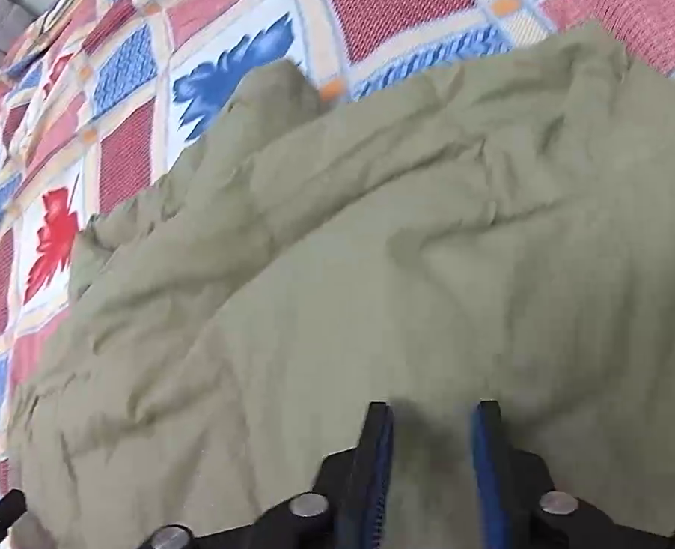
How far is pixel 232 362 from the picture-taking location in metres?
0.180

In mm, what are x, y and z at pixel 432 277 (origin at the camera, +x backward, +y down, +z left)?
(-137, 1, -29)

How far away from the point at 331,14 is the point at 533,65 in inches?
8.16

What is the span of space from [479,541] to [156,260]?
0.181 meters

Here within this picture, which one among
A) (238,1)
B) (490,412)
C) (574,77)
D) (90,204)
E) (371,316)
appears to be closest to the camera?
(490,412)

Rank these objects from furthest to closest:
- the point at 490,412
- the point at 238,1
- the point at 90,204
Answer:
the point at 90,204
the point at 238,1
the point at 490,412

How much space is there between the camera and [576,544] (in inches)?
2.21

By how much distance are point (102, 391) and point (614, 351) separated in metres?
0.230

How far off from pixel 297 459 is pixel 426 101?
0.144 m

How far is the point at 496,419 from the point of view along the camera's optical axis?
10.0 cm

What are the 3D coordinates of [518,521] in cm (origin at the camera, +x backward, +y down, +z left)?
(-6.6, 4.2, -2.9)

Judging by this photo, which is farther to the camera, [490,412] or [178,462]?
[178,462]

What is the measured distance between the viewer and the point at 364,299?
14.5 centimetres

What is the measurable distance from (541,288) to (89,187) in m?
0.482

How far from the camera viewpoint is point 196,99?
1.215ft

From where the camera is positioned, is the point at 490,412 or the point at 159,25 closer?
the point at 490,412

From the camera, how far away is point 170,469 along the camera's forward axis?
0.577ft

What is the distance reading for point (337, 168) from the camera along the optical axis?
18.3cm

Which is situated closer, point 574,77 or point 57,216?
point 574,77

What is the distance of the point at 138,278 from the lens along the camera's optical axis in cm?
21.6

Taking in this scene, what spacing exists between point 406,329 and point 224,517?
103 mm

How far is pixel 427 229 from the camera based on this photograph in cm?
14.6

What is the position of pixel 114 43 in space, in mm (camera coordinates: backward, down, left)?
(-479, -286, 293)
